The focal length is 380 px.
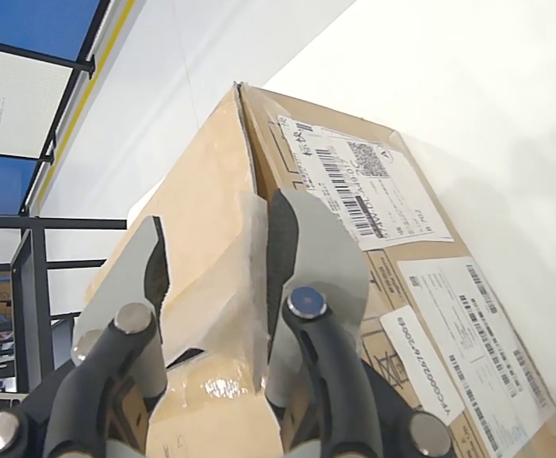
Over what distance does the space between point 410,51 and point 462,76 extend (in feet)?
0.16

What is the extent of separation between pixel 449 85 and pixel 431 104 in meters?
0.02

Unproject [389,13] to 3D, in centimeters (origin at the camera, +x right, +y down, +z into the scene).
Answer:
(9.1, -17.3, 30.8)

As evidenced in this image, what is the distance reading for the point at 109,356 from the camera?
0.07 meters

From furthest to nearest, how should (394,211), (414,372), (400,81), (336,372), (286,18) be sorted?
(286,18), (400,81), (394,211), (414,372), (336,372)

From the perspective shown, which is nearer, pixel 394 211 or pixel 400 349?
pixel 400 349

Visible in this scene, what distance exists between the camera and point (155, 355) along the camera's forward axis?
0.08 meters

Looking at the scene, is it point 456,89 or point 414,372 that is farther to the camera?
point 456,89

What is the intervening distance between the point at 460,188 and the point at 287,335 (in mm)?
233

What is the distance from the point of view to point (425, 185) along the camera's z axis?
0.27 metres

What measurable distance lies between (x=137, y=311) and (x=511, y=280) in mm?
251

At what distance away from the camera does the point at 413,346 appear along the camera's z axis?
17.9cm

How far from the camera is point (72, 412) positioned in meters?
0.06

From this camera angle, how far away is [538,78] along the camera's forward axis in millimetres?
240

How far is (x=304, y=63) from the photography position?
377 mm

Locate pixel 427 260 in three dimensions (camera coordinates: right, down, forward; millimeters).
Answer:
(81, 19, 223)

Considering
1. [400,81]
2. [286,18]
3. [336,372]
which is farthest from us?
[286,18]

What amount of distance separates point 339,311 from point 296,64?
1.126 feet

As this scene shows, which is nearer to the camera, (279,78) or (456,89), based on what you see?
(456,89)

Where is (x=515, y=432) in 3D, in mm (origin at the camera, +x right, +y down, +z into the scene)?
(113, 98, 198)

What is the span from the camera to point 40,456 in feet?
0.21

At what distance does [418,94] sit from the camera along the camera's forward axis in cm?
29.5

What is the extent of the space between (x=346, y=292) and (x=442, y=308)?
133mm
